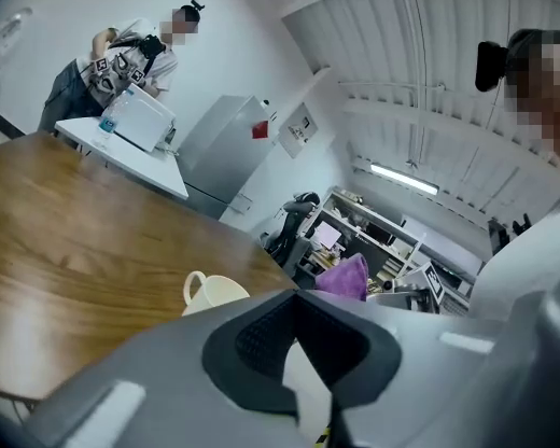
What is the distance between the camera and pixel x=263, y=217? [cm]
254.6 centimeters
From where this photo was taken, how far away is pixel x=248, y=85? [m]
1.496 meters
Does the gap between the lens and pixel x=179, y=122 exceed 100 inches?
No
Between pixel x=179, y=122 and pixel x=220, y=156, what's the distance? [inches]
28.4 inches
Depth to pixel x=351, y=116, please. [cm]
248.6 centimeters
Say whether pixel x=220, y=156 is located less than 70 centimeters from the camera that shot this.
No
